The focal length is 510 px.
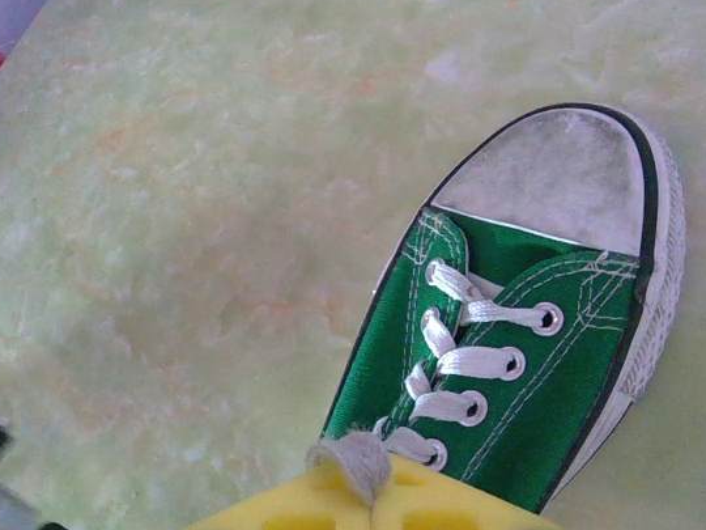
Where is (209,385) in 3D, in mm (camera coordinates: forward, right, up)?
(240, -68, -57)

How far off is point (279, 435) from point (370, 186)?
0.388 feet

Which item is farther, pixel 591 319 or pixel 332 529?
pixel 591 319

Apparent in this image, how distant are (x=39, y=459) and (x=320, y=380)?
180 mm

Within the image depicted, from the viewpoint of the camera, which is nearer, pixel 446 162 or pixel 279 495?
pixel 279 495

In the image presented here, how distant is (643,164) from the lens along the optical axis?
0.145 meters

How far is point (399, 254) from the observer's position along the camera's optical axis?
0.612ft

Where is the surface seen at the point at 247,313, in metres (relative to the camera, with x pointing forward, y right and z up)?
(0.246, -0.051, -0.023)

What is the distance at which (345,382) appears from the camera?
6.98 inches

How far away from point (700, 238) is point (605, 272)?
5.6 cm

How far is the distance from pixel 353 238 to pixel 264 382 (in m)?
0.076

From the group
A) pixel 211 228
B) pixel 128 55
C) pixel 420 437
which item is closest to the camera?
pixel 420 437

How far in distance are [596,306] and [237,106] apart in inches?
9.61

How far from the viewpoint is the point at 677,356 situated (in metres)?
0.157

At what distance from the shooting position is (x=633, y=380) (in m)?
0.139

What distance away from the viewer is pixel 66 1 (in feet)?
1.627

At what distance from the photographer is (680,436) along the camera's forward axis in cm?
14.9

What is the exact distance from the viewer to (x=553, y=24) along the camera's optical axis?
22.6 cm

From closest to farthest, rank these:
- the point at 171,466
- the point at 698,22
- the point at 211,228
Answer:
the point at 698,22, the point at 171,466, the point at 211,228

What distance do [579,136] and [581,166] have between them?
11 mm

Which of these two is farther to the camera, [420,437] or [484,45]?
[484,45]

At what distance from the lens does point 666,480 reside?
0.147 m

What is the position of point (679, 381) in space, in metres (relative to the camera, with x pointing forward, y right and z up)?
(0.154, 0.101, -0.036)
